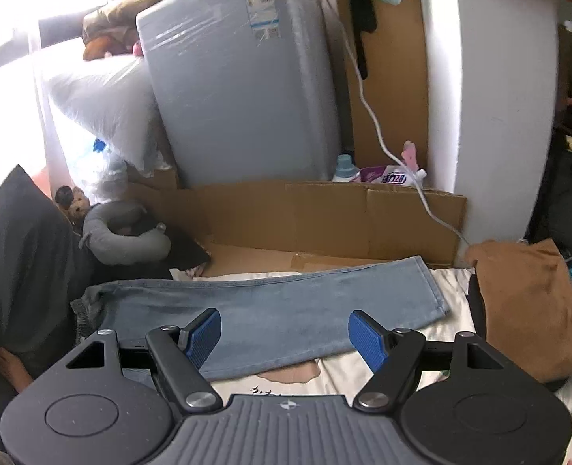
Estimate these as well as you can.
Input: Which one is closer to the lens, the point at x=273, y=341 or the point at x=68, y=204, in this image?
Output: Of the point at x=273, y=341 and the point at x=68, y=204, the lower depth value goes to the point at x=273, y=341.
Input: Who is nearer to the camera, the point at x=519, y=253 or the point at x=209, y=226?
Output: Of the two, the point at x=519, y=253 and the point at x=209, y=226, the one nearest the camera is the point at x=519, y=253.
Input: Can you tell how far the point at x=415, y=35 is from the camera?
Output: The depth of the point at x=415, y=35 is 25.1 inches.
